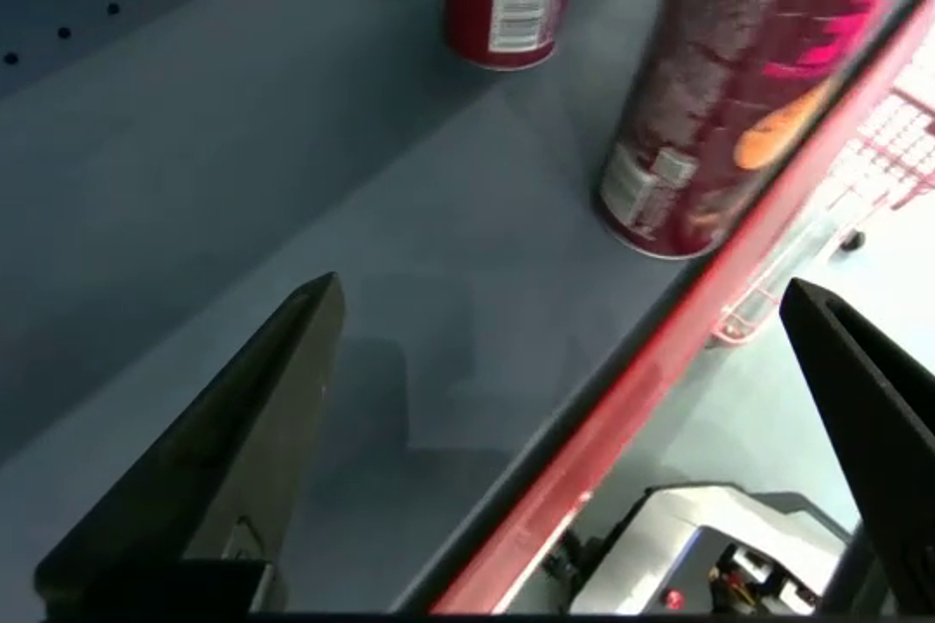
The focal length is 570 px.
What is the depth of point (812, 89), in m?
0.18
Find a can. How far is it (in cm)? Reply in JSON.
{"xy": [750, 54], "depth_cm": 16.6}
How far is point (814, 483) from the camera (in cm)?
122.8
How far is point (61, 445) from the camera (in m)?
0.20
